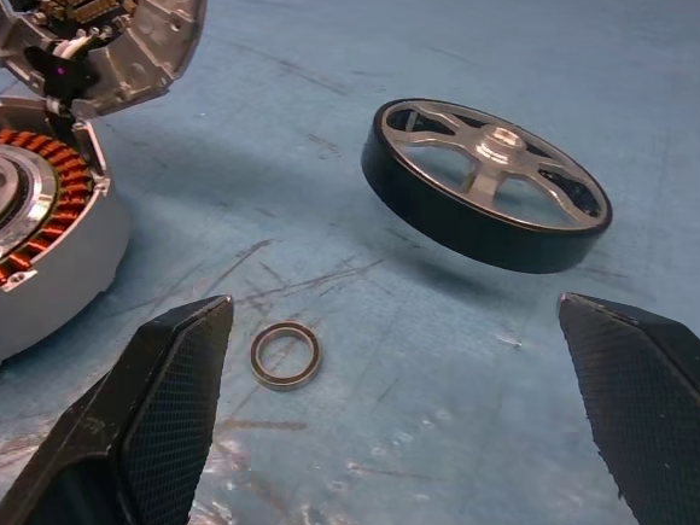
Along the viewing direction, how far away is the surface at x=327, y=426 in meters? Digits only. -> 0.130
Out of the surface at x=144, y=95 and the surface at x=351, y=79, which one is the farther away? -> surface at x=351, y=79
is the camera less than 0.069 m away from the surface at x=381, y=330 -> No
Need depth of the surface at x=406, y=73 from the camera. (Unit: meters) Digits only. -> 0.258
